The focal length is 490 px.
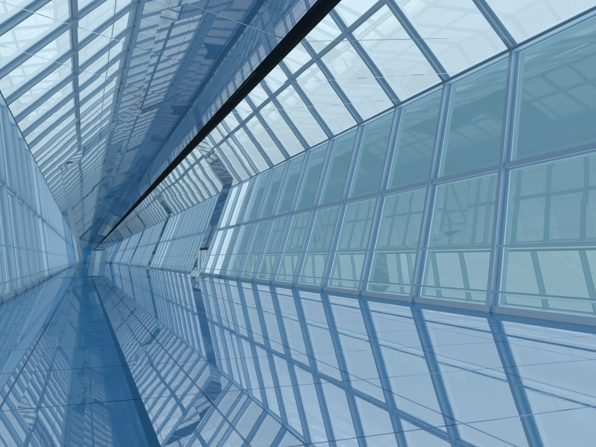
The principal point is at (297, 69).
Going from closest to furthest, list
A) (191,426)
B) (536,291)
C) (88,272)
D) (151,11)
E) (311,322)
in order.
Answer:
(191,426) < (311,322) < (151,11) < (88,272) < (536,291)

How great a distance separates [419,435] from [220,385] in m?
1.33

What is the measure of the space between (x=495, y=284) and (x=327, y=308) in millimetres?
2601

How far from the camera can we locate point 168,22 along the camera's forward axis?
23.1 feet

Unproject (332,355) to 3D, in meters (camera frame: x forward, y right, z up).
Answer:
(3.90, 0.27, -2.26)

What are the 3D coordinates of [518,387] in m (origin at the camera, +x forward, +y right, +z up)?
(2.95, 1.32, -1.90)

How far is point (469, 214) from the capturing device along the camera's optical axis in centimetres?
4352

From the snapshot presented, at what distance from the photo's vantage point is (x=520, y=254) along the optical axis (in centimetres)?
4454

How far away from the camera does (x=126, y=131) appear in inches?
515

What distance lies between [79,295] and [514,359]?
902 centimetres

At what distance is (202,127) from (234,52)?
4.42 m

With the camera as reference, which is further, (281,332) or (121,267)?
(121,267)

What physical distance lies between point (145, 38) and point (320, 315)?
189 inches

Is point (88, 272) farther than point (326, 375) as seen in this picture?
Yes

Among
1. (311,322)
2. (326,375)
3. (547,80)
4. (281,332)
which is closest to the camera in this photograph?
(326,375)

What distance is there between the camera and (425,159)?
4374 centimetres

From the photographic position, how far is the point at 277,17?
20.7ft

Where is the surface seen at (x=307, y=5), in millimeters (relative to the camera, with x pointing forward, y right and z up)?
(5932, 116, 775)

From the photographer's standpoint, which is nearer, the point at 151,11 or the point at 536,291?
the point at 151,11

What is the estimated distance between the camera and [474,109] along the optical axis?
4912 centimetres

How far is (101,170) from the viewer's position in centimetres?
1943

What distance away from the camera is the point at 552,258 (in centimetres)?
4561

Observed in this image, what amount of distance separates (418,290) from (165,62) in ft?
20.4
